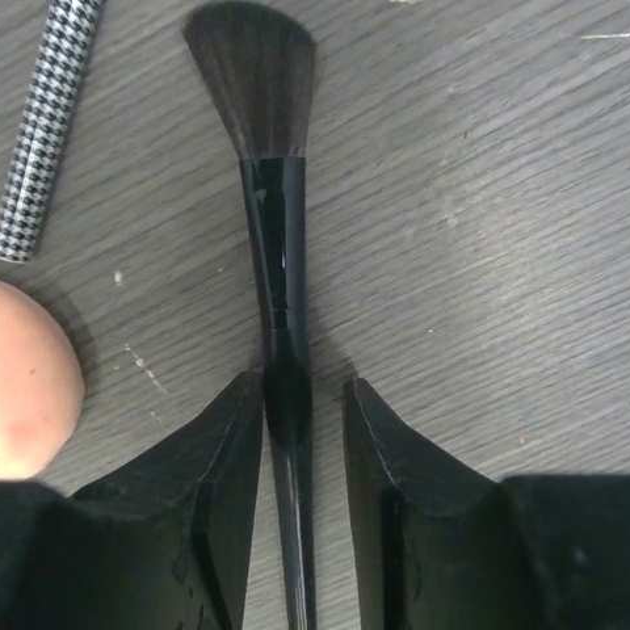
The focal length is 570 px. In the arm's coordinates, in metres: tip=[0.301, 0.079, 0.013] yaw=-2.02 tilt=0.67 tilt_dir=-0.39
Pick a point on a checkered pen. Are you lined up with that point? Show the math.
Checkered pen: at (74, 36)
Going straight down, the gripper lands at: (300, 390)
Offset right in the picture ~ -0.052 m
Offset up in the picture ~ 0.086 m
Picture right, in the arm's axes = (cos(yaw), sin(yaw)) = (cos(-2.02), sin(-2.02)) = (-0.434, -0.901)
Picture up, in the arm's axes = (-sin(yaw), cos(yaw)) = (0.901, -0.434)
Move = offset right * picture right + offset up * picture up = -0.052 * (-0.434, -0.901) + 0.086 * (0.901, -0.434) = (0.100, 0.010) m
New position = tip + move = (0.301, 0.079) + (0.100, 0.010) = (0.401, 0.089) m
Distance to move = sqrt(0.100**2 + 0.010**2) = 0.100 m
Lined up (within 0.02 m)? 0.100 >= 0.02, so no
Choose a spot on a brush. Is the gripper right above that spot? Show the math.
Brush: at (251, 46)
Going straight down, the gripper lands at: (300, 390)
Offset right in the picture ~ -0.010 m
Offset up in the picture ~ 0.084 m
Picture right, in the arm's axes = (cos(yaw), sin(yaw)) = (cos(-2.02), sin(-2.02)) = (-0.434, -0.901)
Picture up, in the arm's axes = (-sin(yaw), cos(yaw)) = (0.901, -0.434)
Move = offset right * picture right + offset up * picture up = -0.010 * (-0.434, -0.901) + 0.084 * (0.901, -0.434) = (0.080, -0.027) m
New position = tip + move = (0.301, 0.079) + (0.080, -0.027) = (0.381, 0.052) m
Distance to move = sqrt(0.080**2 + (-0.027)**2) = 0.084 m
Lined up (within 0.02 m)? 0.084 >= 0.02, so no
